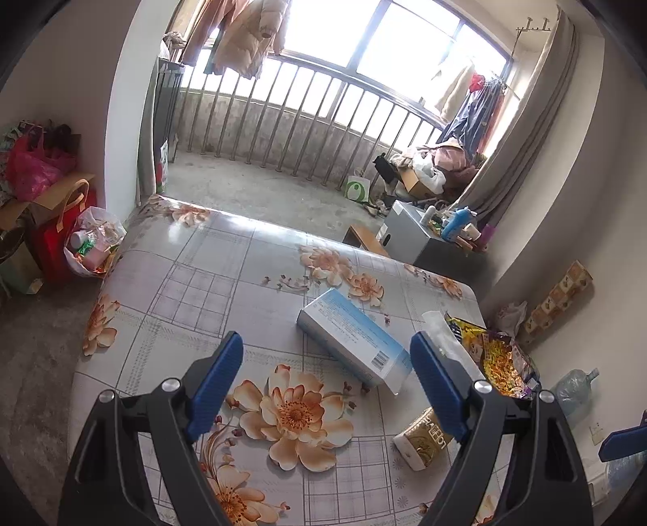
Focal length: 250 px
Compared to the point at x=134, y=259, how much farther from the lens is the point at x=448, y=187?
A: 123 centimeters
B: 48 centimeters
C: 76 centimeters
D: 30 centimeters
A: 123 centimeters
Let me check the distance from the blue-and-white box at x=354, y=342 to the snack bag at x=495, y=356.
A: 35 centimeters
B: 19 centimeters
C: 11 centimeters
A: 35 centimeters
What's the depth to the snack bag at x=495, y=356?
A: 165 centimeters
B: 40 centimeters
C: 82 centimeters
B: 40 centimeters
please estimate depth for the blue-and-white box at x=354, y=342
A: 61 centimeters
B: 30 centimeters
B: 30 centimeters
